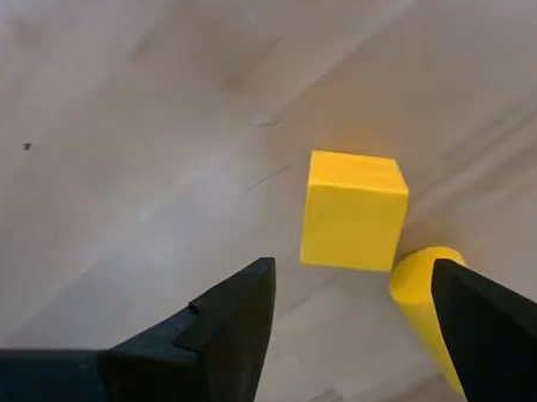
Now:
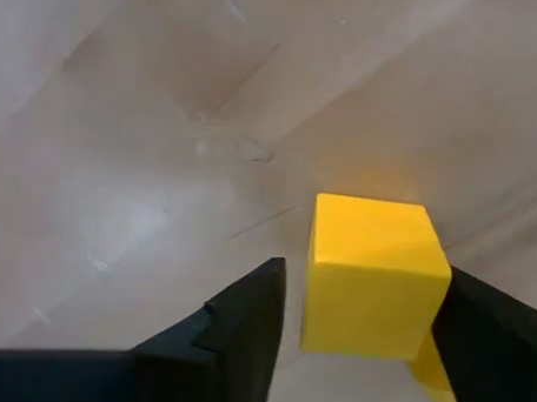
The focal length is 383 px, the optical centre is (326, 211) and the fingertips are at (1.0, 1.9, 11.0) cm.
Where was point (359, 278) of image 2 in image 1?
[342, 195]
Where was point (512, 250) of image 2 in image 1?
[470, 196]
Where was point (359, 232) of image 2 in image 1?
[343, 168]
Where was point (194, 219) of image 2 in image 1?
[219, 174]
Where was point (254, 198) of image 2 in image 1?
[265, 155]
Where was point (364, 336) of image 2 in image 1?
[349, 247]
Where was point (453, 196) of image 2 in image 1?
[418, 149]
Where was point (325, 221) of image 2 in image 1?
[318, 162]
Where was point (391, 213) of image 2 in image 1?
[368, 162]
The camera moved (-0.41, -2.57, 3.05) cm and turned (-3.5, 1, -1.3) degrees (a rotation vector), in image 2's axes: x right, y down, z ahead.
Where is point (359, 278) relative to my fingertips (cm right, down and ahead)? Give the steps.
In image 1: (342, 195)
Lens distortion: small
With the camera's turn undone = (342, 195) rotated by (3.5, -1, 1.3) degrees = (336, 172)
Shift in y = 172 − 278 = -106 px
Pixels from centre = 172 − 211 = -39 px
Depth = (focal length × move down − pixels from centre × move ahead) / shift = (383 × (-2.57) − (-39) × 3.05) / (-106) = (-984.31 − (-118.95)) / (-106) = -865.36 / (-106) = 8.2 cm
Right of the camera = (x − centre x) × depth / focal length = (359 − 326) × 8.2 / 383 = 0.7 cm
Down from the camera = (y − centre y) × depth / focal length = (278 − 211) × 8.2 / 383 = 1.4 cm
Offset = (right, down, depth) − fingertips = (0.7, 1.4, 8.2) − (1.0, 1.9, 11.0) = (-0.3, -0.5, -2.8) cm
Between the fingers? maybe
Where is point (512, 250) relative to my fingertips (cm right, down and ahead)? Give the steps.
In image 1: (470, 196)
Lens distortion: small
With the camera's turn undone = (470, 196) rotated by (3.5, -1, 1.3) degrees = (464, 176)
Shift in y = 176 − 250 = -74 px
Pixels from centre = 176 − 211 = -35 px
Depth = (focal length × move down − pixels from centre × move ahead) / shift = (383 × (-2.57) − (-35) × 3.05) / (-74) = (-984.31 − (-106.75)) / (-74) = -877.56 / (-74) = 11.9 cm
Right of the camera = (x − centre x) × depth / focal length = (512 − 326) × 11.9 / 383 = 5.8 cm
Down from the camera = (y − centre y) × depth / focal length = (250 − 211) × 11.9 / 383 = 1.2 cm
Offset = (right, down, depth) − fingertips = (5.8, 1.2, 11.9) − (1.0, 1.9, 11.0) = (4.8, -0.7, 0.9) cm
Between the fingers? maybe
